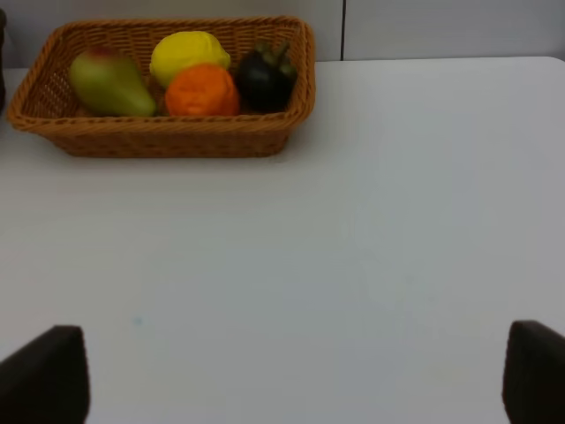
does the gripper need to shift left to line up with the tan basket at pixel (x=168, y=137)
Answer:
Yes
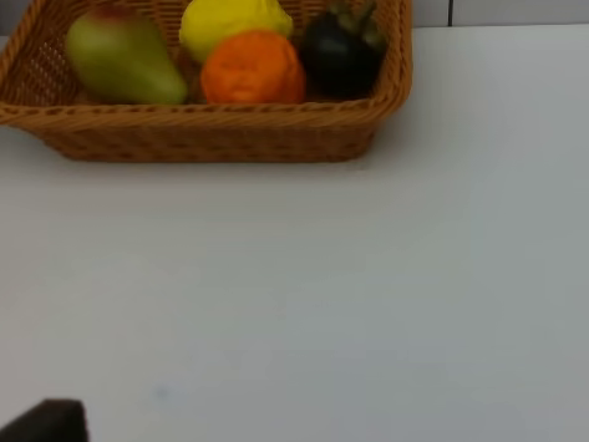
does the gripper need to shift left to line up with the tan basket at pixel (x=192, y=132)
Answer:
Yes
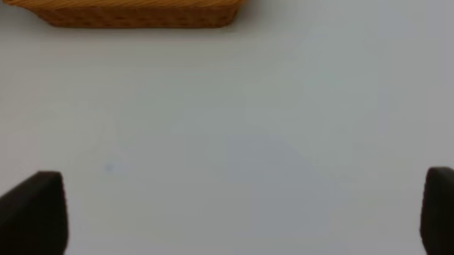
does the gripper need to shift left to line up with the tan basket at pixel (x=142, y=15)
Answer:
Yes
